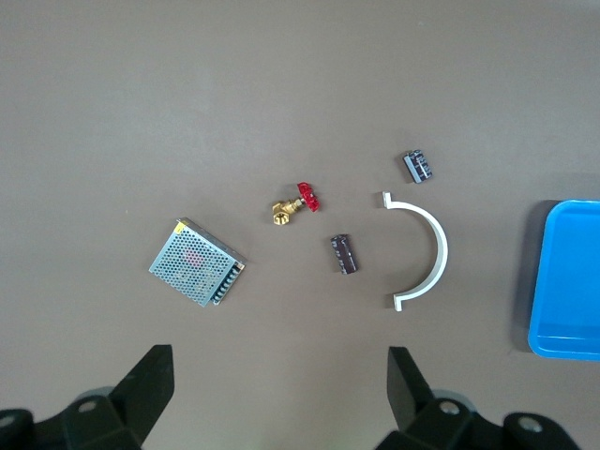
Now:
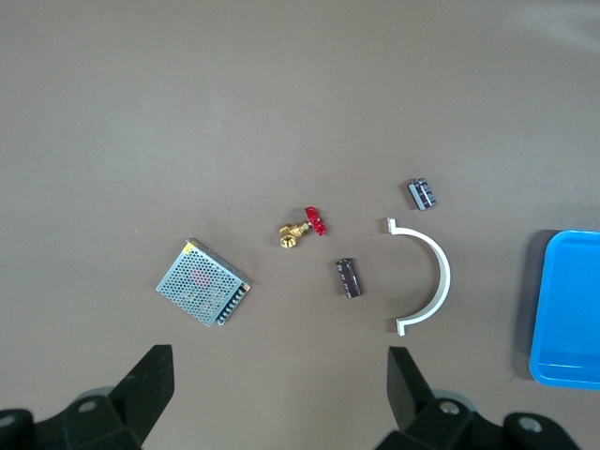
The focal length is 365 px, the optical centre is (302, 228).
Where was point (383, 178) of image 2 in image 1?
[378, 151]
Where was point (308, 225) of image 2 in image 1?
[301, 201]
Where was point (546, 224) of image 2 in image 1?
[546, 194]
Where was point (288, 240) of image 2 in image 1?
[281, 217]
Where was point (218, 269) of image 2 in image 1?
[211, 248]
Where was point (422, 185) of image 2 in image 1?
[418, 156]
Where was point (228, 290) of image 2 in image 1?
[221, 269]
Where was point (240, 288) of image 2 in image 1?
[234, 267]
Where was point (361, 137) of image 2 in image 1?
[354, 108]
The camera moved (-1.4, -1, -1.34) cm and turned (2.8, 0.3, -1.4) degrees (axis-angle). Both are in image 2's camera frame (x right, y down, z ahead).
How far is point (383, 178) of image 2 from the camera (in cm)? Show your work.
In image 1: (378, 151)
Lens distortion: small
Corrected for the turn = (378, 151) rotated by (-2.8, -0.3, 1.4) degrees = (377, 171)
Parallax in y = 171 - 178 = -7 px, too small to triangulate
Depth ≈ 60.8 cm
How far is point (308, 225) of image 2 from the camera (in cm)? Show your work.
In image 1: (301, 201)
Lens distortion: small
Corrected for the turn = (301, 201) rotated by (-2.8, -0.3, 1.4) degrees = (300, 219)
Parallax in x = 300 - 308 = -8 px, too small to triangulate
Depth ≈ 59.6 cm
